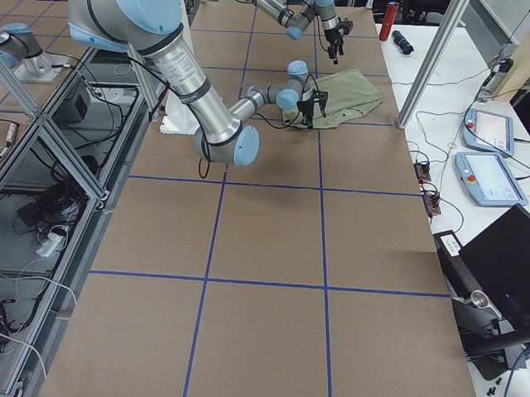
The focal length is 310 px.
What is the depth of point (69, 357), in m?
0.89
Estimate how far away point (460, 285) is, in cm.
107.9
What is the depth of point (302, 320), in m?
0.95
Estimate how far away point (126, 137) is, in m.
2.44
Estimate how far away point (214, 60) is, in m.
1.77
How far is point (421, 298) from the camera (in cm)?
98.8
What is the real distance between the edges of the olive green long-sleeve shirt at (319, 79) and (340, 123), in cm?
31.5
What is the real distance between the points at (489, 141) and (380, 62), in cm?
71.4
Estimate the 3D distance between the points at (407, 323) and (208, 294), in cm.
63.2
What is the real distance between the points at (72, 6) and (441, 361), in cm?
128.7
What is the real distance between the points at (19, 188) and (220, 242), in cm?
185.6
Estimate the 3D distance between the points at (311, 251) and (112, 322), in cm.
68.2
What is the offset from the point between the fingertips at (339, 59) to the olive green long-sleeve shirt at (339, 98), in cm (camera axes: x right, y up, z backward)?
-0.8, -20.8, 3.1
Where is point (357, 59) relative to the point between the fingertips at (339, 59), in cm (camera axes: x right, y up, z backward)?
15.3, 8.8, -19.0
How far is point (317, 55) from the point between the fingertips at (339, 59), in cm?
26.1
